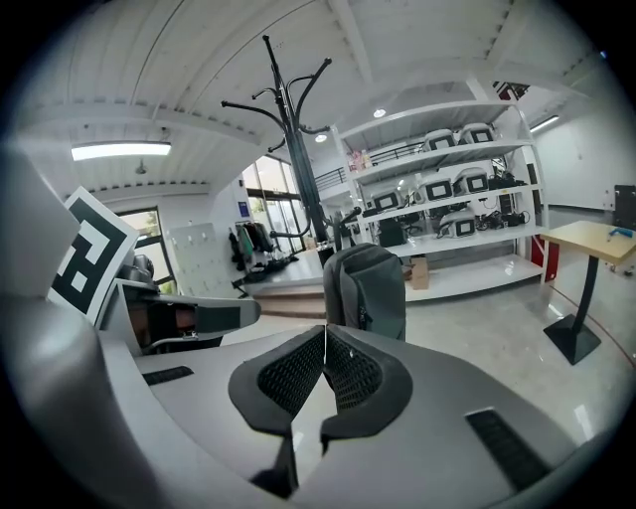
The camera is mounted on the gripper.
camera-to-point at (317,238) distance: 0.44m
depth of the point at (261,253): 4.05m
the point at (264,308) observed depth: 2.18m
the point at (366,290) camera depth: 0.32m
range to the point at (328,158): 6.95m
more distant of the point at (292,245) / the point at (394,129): the point at (292,245)
